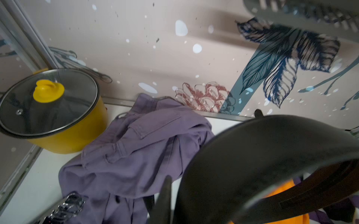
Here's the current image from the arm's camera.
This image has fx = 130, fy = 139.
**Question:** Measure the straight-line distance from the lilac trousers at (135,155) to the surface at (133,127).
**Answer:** 2.0 inches.

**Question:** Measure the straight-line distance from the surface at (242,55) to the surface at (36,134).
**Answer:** 18.5 inches.

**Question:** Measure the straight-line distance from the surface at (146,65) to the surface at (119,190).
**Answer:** 11.4 inches.

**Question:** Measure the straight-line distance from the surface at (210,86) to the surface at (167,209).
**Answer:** 15.4 inches.

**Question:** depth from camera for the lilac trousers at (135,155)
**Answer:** 9.7 inches.

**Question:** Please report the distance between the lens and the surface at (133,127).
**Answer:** 9.8 inches.

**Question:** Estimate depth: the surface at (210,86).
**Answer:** 16.6 inches.

